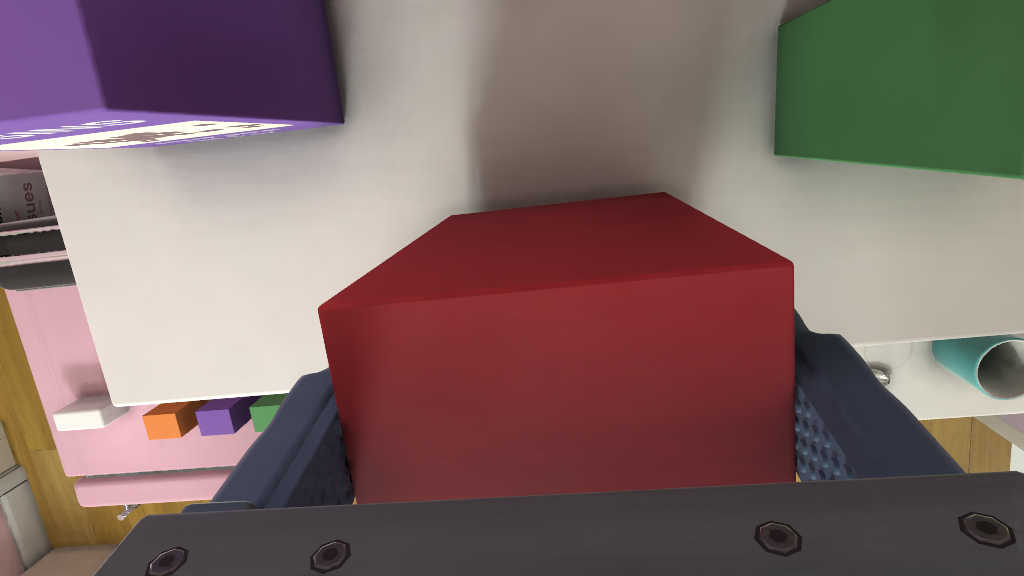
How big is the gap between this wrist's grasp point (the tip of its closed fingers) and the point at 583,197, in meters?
0.110

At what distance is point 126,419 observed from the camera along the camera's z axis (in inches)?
38.20

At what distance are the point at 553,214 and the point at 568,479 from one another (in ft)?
0.366

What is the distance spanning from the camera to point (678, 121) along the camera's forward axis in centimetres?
24.8

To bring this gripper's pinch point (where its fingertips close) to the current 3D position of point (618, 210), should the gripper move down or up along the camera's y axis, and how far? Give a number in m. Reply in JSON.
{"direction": "up", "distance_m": 0.038}

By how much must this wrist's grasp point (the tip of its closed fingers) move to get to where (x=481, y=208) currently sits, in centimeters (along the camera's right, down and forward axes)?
(-2.7, -4.7, 10.1)

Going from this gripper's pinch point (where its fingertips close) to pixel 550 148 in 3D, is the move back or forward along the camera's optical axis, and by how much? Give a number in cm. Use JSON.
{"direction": "forward", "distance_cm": 9.2}

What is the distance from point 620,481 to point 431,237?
0.102 meters

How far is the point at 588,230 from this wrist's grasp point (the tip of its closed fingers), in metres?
0.029

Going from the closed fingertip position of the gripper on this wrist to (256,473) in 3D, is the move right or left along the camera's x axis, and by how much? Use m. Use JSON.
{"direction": "left", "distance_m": 0.058}

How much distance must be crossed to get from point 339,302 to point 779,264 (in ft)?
0.268

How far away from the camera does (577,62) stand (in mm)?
245

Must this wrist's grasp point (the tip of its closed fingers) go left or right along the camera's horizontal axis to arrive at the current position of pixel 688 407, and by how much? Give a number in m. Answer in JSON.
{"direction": "right", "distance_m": 0.020}

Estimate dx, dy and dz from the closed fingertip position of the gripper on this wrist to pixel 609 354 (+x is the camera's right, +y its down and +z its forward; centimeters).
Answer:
(0.5, 0.1, -5.0)

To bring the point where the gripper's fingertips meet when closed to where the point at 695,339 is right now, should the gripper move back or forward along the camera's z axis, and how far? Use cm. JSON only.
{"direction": "back", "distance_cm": 5.2}

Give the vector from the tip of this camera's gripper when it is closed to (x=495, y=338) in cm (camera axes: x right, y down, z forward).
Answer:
(-1.6, -0.2, -4.9)

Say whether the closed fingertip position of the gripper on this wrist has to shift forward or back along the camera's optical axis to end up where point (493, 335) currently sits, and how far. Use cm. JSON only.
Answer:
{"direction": "back", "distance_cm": 4.9}

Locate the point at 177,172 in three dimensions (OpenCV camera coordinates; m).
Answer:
(-0.151, -0.052, 0.271)

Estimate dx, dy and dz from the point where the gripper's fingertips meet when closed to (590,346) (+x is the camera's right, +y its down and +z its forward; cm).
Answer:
(0.1, -0.1, -5.0)

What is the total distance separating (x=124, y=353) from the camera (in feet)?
0.972
